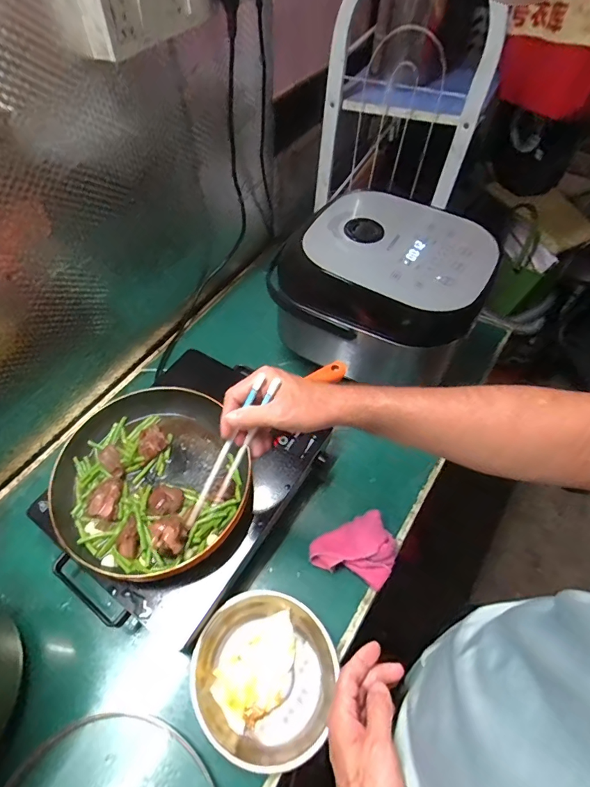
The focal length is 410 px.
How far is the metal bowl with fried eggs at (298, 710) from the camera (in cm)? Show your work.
Opposite edges: (264, 589), (265, 775)
Actual span ≈ 23.4 cm
Apparent span = √((265 − 264)² + (775 − 589)²) = 186 px
Distance = focal length × actual span / apparent span = 410 × 23.4 / 186 = 51.6 cm
